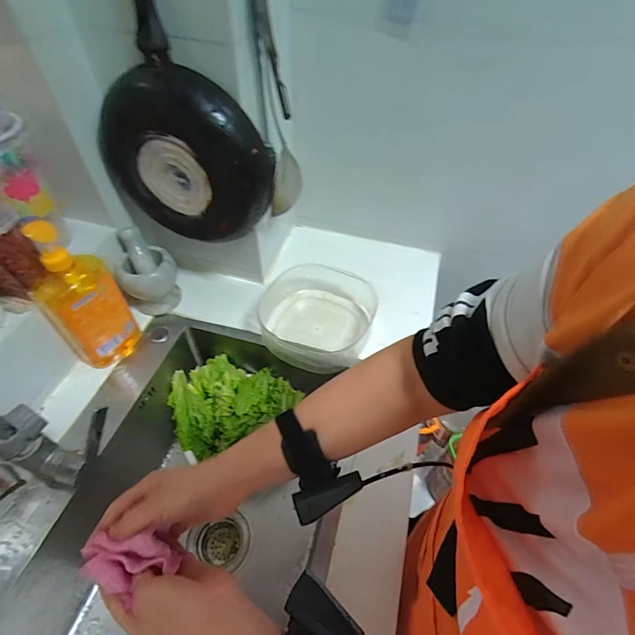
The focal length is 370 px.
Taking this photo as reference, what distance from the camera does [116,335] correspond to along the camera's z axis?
2.149 ft

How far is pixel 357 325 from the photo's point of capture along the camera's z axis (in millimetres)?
736

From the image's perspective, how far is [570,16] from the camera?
62.5cm

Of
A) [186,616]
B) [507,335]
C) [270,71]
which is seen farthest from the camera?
[270,71]

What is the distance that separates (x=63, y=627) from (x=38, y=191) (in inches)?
25.73

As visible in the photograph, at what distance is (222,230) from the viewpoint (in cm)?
64.7

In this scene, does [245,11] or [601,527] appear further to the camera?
[245,11]

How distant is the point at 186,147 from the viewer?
21.10 inches

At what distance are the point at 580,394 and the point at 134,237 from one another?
0.703 m

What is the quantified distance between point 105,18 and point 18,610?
0.784 metres

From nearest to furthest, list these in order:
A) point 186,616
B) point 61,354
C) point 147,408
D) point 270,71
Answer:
1. point 186,616
2. point 270,71
3. point 61,354
4. point 147,408

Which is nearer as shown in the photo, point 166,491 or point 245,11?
point 166,491

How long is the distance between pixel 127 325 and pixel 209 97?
1.322 ft

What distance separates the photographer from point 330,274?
2.485 ft

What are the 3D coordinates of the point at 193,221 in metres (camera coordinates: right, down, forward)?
(-0.215, -0.166, 0.646)

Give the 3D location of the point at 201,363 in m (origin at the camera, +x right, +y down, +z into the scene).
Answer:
(-0.243, 0.097, 0.776)

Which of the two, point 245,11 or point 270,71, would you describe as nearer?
point 245,11

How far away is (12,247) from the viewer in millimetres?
531

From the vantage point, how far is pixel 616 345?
0.599ft

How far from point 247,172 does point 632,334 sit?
49.9cm

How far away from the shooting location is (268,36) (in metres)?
0.512

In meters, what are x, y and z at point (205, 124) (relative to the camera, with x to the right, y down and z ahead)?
(-0.152, -0.263, 0.506)

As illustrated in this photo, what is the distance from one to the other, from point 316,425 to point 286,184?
46.1 cm
